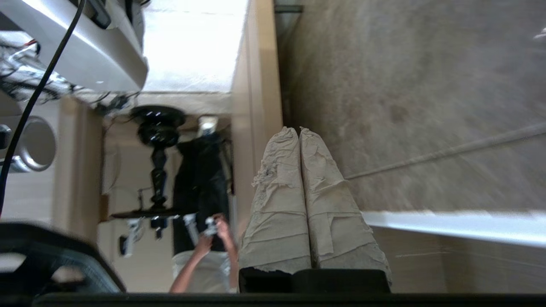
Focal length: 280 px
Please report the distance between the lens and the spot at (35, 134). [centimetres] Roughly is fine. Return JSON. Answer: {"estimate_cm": 57}
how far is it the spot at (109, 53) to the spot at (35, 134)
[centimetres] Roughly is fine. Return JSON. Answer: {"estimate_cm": 23}
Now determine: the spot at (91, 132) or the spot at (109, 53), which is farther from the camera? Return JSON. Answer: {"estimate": "spot at (91, 132)"}
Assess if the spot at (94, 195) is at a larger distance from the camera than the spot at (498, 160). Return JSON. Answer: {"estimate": true}
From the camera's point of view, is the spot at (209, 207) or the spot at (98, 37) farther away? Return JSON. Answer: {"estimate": "spot at (209, 207)"}
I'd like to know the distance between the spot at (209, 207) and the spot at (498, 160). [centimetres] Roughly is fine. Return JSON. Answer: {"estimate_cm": 135}
